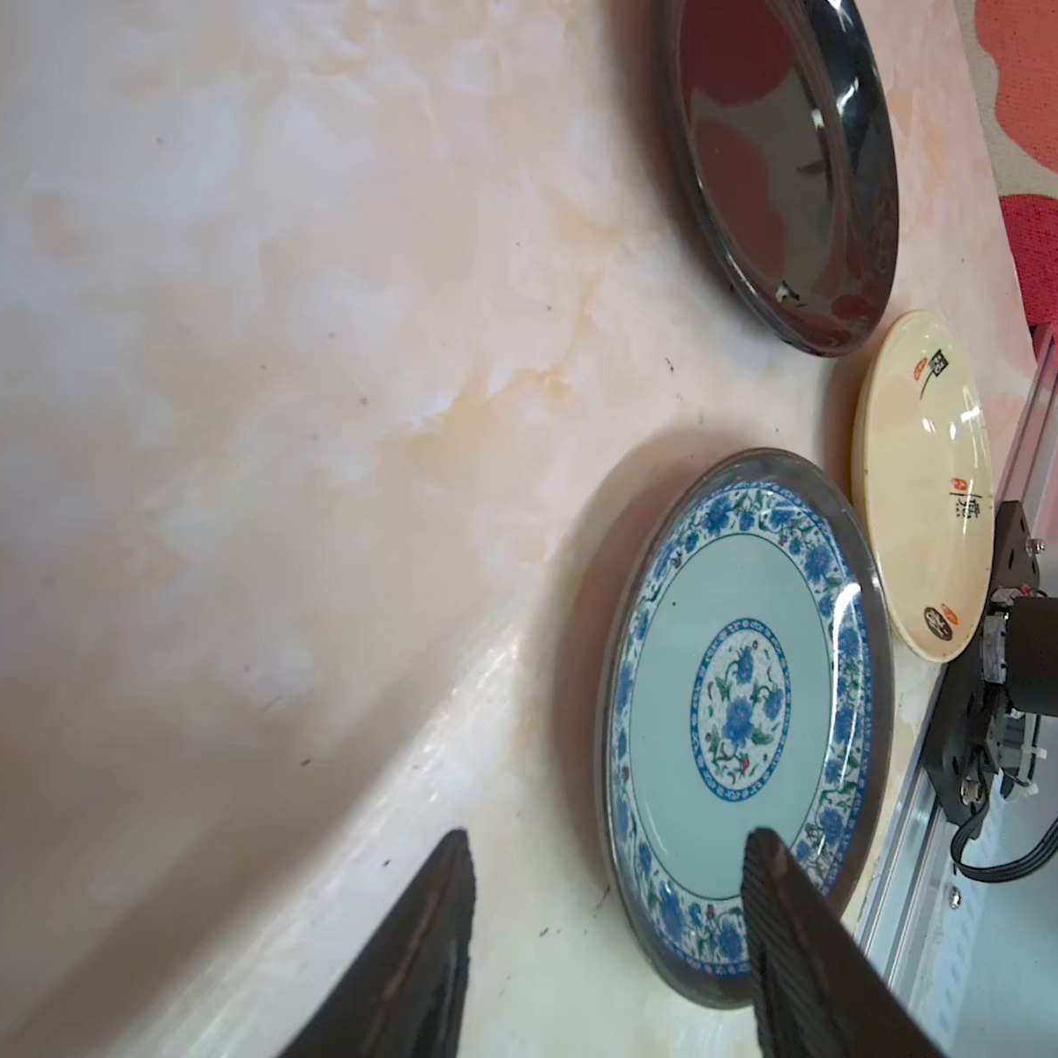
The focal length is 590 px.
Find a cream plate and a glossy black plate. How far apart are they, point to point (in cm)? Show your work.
Cream plate: pixel (920, 435), depth ≈ 30.1 cm
Glossy black plate: pixel (774, 85), depth ≈ 22.1 cm
Gap in the image plane ≈ 14.7 cm
Depth gap = 30.1 − 22.1 = 8.0 cm
Distance = √(gap in the image plane² + depth gap²) = √(14.7² + 8.0²) = 16.7 cm
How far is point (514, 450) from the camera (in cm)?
14.4
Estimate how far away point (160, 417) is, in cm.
9.9
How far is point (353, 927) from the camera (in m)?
0.12
